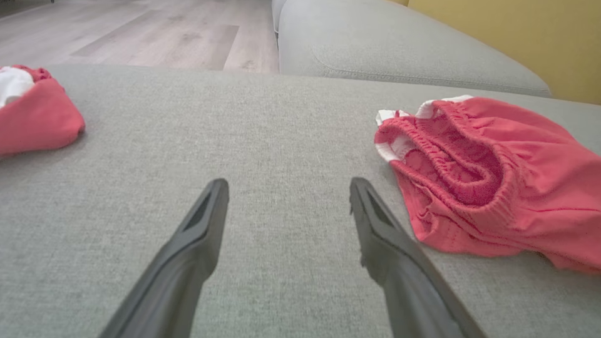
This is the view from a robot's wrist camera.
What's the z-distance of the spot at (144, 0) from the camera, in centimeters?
approx. 256.2 cm
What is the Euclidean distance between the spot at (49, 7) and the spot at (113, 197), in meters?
approx. 2.789 m
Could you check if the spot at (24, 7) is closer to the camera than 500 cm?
yes
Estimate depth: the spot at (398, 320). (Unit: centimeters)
approx. 7.3 cm
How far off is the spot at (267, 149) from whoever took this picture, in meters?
approx. 0.241 m
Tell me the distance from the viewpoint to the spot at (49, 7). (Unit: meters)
approx. 2.055 m
